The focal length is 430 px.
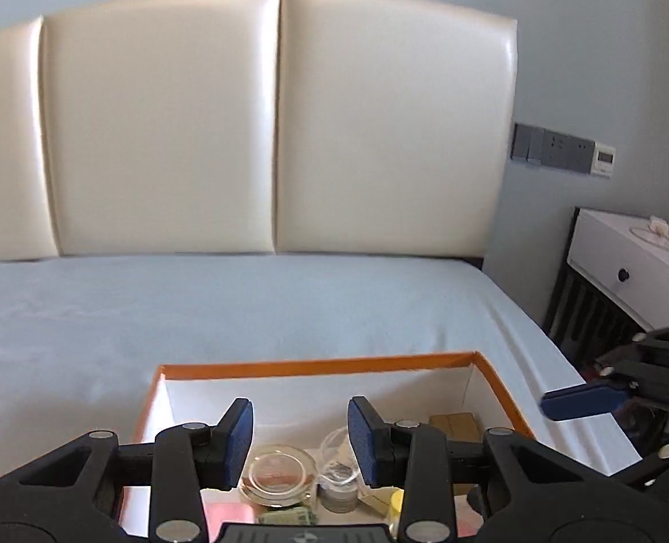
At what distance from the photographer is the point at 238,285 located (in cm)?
69.8

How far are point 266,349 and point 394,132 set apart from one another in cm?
45.6

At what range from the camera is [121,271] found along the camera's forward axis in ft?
2.392

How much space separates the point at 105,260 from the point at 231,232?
26.4cm

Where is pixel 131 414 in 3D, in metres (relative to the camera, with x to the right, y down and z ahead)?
(-0.221, 0.154, 0.409)

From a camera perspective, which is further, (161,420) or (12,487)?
(161,420)

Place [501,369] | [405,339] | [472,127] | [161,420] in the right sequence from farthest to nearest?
[472,127] → [405,339] → [501,369] → [161,420]

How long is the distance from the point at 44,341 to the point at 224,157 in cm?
43.6

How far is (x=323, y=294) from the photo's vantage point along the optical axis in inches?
27.00

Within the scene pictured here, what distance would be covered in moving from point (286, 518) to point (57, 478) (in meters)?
0.263

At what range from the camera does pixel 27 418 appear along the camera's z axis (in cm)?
37.3

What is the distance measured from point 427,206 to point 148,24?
2.037 ft

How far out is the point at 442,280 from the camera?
0.768m

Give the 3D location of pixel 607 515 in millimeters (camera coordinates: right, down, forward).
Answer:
(49, 41, 54)

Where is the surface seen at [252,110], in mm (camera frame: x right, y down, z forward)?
(-138, -283, 702)

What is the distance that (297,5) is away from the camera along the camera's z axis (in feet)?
2.083

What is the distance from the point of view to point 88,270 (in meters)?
0.725

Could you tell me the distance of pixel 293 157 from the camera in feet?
2.454

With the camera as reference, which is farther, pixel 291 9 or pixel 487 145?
pixel 487 145

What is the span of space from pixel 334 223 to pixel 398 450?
72.3 cm

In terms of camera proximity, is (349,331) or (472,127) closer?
(349,331)

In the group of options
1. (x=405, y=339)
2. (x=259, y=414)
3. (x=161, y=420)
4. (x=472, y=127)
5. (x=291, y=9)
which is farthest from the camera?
(x=472, y=127)

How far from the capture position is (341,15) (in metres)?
0.647
